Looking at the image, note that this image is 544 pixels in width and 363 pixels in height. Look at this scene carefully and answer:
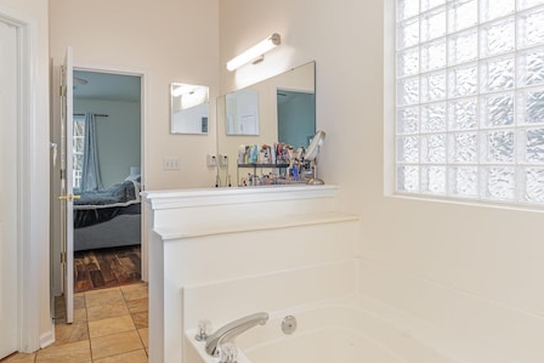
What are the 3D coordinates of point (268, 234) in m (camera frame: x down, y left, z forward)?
(0.26, 0.02, 1.87)

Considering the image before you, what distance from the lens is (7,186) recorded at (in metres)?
2.19

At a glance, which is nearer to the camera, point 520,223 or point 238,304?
point 520,223

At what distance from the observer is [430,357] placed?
5.17 feet

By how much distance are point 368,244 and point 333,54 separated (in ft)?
3.74

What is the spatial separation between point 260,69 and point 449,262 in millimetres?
2018

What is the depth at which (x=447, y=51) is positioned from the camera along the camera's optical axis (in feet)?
5.71

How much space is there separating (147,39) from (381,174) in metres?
2.41

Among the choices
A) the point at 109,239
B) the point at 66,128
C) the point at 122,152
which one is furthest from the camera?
the point at 122,152

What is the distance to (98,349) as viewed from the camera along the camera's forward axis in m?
2.32

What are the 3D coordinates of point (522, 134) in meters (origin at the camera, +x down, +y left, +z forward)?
(-0.19, -0.98, 1.50)

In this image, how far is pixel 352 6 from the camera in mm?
2123

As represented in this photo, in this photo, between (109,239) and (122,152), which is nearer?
(109,239)

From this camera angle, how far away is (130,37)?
319cm

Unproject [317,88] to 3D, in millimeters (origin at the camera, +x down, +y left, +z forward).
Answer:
(-602, -290, 2413)

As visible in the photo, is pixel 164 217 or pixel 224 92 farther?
pixel 224 92

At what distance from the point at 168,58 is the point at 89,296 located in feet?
6.98

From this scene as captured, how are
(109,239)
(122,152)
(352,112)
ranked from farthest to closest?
(122,152)
(109,239)
(352,112)

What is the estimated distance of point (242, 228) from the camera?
1.80m

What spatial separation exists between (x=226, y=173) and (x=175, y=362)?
198 cm

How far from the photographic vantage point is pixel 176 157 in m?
3.44

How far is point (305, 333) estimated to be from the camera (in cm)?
183

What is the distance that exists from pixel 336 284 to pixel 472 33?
137 cm
